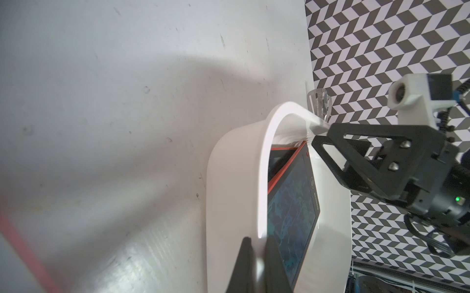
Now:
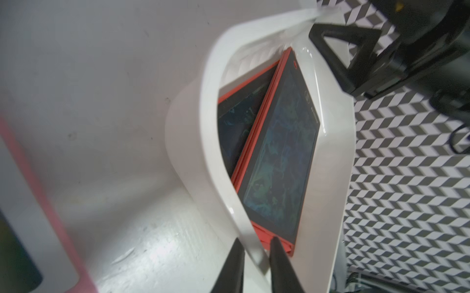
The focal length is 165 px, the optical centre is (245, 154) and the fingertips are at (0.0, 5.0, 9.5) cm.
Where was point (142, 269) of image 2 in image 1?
[127, 279]
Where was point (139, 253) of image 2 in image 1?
[122, 261]
